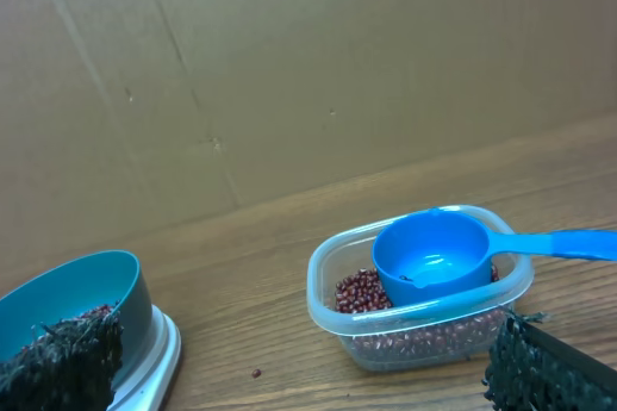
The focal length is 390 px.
Fingertips: closer than 500 mm to the small blue scoop? Return a boolean. True
Distance of the bowl at pixel (x=428, y=332) from the gripper fingertips in mm? 190 mm.
